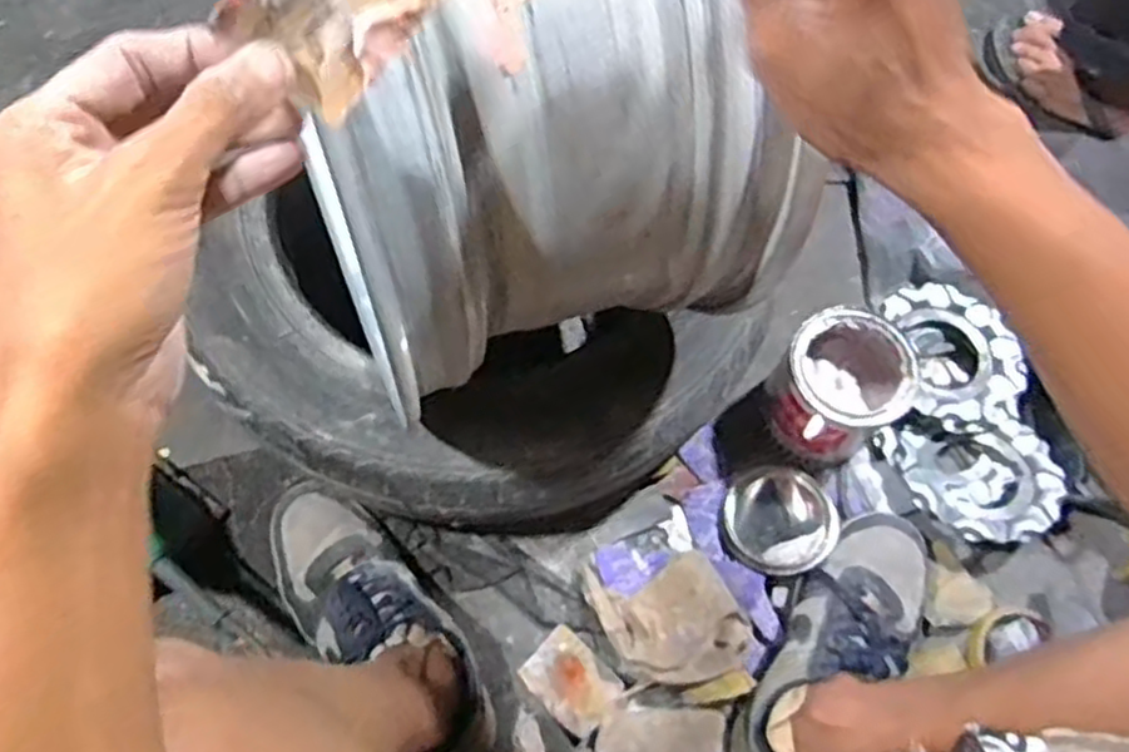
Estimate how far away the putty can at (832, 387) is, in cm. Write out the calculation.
Edge pixels: (834, 306), (833, 466)
Real span ≈ 14.4 cm
Span in pixels = √((834 − 833)² + (466 − 306)²) = 160 px
Focal length ≈ 860 px
Distance from the camera = focal length × real span ÷ span in pixels = 860 × 14.4 ÷ 160 = 77.4 cm
